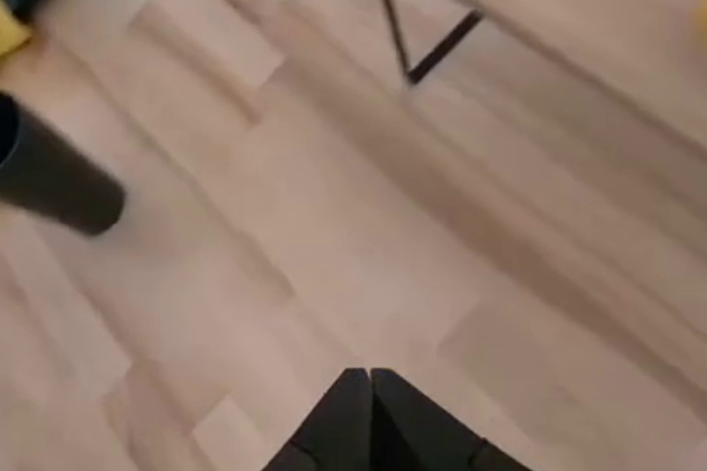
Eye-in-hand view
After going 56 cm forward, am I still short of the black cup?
no
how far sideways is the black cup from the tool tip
left: 22.7 cm
